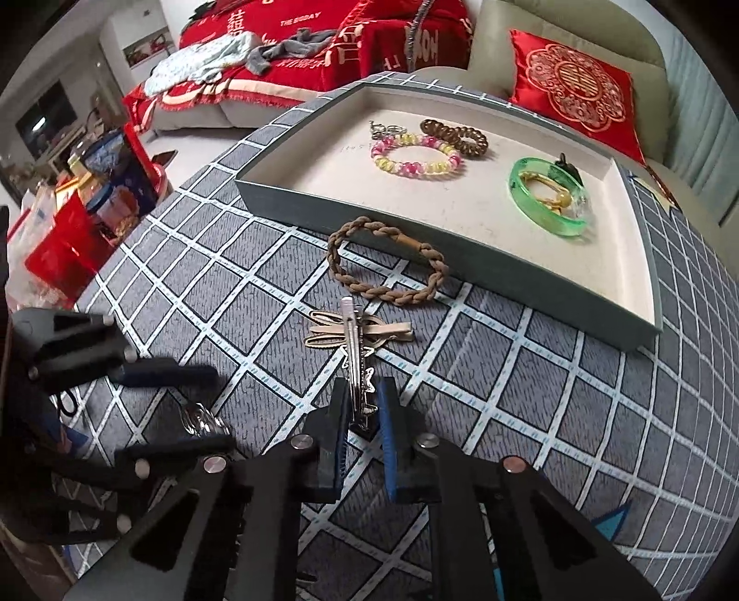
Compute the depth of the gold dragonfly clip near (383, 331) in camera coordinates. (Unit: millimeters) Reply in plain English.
It's roughly 140 mm from the lens.
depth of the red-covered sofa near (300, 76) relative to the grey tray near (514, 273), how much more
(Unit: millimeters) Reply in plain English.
Depth difference is 607 mm.
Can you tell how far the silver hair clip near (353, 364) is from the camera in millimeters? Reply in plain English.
Around 134 mm.
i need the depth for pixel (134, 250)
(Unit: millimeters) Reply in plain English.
Maybe 205 mm.
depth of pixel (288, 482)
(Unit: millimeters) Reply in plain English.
Around 62 mm.
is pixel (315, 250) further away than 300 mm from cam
No
